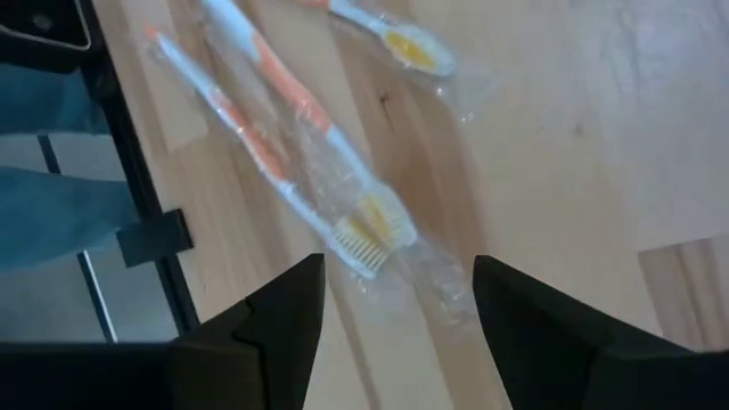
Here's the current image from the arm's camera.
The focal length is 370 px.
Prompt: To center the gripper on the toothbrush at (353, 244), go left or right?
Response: left

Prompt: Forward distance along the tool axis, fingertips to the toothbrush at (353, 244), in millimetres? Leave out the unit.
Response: 68

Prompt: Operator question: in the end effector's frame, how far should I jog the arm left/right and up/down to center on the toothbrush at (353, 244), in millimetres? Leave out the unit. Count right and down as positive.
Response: [-16, 26]

